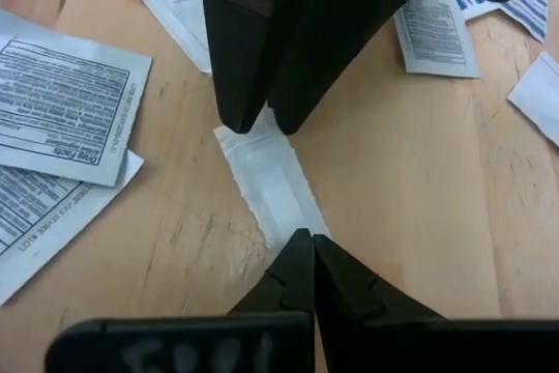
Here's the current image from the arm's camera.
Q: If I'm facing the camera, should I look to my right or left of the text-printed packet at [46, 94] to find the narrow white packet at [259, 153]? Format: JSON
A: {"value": "left"}
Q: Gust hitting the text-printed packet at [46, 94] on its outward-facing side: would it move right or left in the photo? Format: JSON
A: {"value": "right"}
